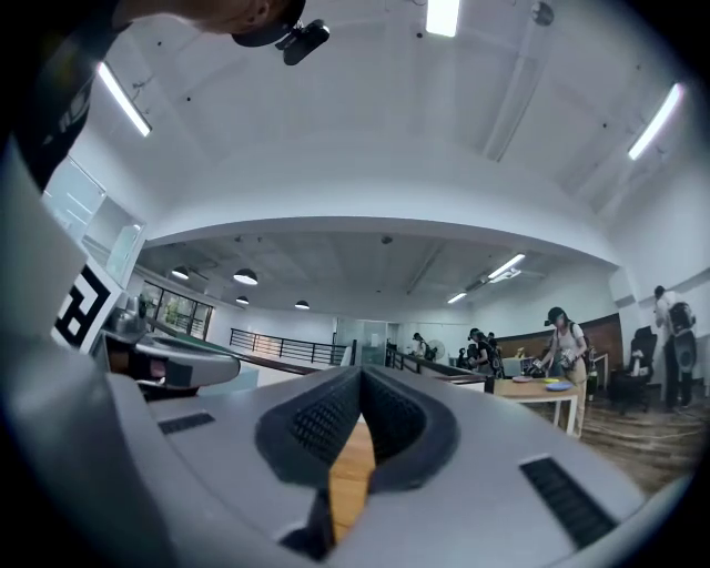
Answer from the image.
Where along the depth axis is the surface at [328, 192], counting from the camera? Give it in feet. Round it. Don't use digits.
five feet
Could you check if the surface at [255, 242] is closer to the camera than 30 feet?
yes
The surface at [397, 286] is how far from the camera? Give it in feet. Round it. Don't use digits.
twenty feet
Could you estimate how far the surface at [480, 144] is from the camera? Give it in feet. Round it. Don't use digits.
five feet
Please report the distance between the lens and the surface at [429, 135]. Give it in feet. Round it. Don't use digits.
six feet
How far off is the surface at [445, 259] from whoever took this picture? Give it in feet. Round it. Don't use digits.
thirteen feet
